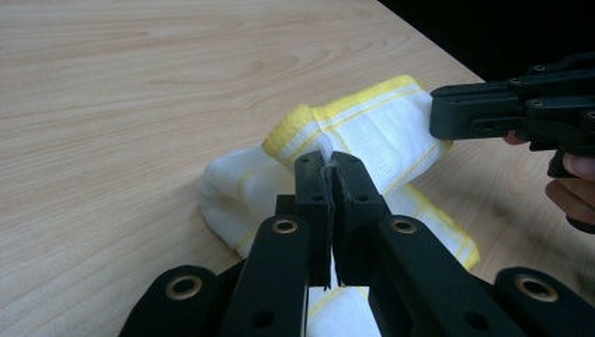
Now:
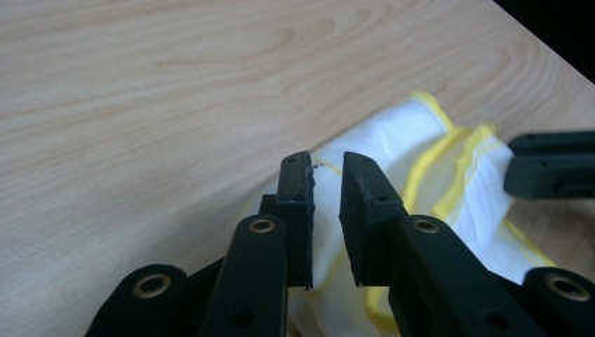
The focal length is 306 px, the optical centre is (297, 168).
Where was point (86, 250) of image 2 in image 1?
[84, 209]
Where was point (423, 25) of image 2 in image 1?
[375, 63]
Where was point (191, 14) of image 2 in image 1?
[179, 49]
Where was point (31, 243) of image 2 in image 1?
[42, 202]
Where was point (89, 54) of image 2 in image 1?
[96, 73]
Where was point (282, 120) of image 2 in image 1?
[249, 126]
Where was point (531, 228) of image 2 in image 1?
[461, 217]
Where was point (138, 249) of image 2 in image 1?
[125, 211]
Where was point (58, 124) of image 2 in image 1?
[68, 121]
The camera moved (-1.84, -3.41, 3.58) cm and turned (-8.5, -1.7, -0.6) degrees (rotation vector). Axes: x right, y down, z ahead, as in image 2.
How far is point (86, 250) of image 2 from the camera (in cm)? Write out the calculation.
In image 1: (84, 209)
Lens distortion: small
With the camera's turn undone = (84, 209) rotated by (8.5, 1.7, 0.6) degrees = (99, 161)
Parallax in y = 161 − 250 = -89 px
Pixels from centre = 161 − 168 = -7 px
Depth = (focal length × move down − pixels from centre × move ahead) / parallax = (306 × (-3.41) − (-7) × 3.58) / (-89) = (-1043.46 − (-25.06)) / (-89) = -1018.4 / (-89) = 11.4 cm
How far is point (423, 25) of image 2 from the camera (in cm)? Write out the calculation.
In image 1: (375, 63)
Lens distortion: small
With the camera's turn undone = (375, 63) rotated by (8.5, 1.7, 0.6) degrees = (392, 9)
Parallax in x = 392 − 423 = -31 px
Pixels from centre = 392 − 297 = 95 px
Depth = (focal length × move right − pixels from centre × move ahead) / parallax = (306 × (-1.84) − 95 × 3.58) / (-31) = (-563.04 − 340.1) / (-31) = -903.14 / (-31) = 29.1 cm
